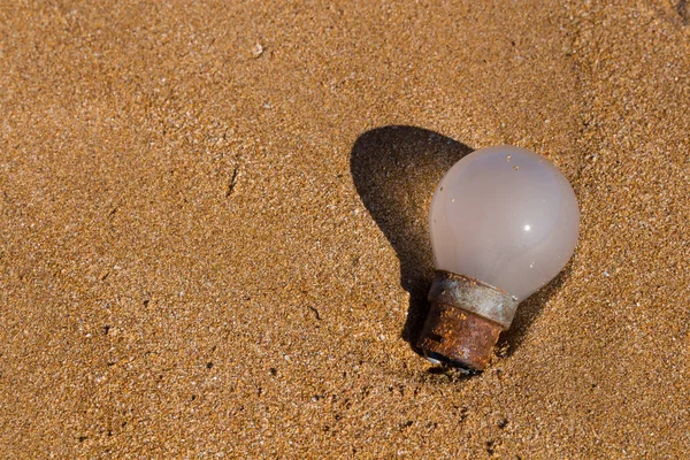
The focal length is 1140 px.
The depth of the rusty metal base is 13.9in.
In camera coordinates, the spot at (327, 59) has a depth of 16.4in.
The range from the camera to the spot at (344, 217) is 15.3in.
